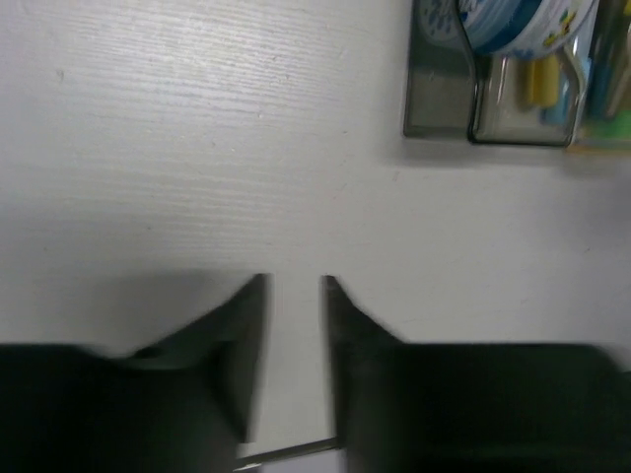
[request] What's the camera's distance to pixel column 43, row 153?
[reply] Around 18.4 cm
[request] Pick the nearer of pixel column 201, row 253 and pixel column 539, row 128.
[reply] Pixel column 201, row 253
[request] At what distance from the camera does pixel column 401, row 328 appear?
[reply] Around 9.1 cm
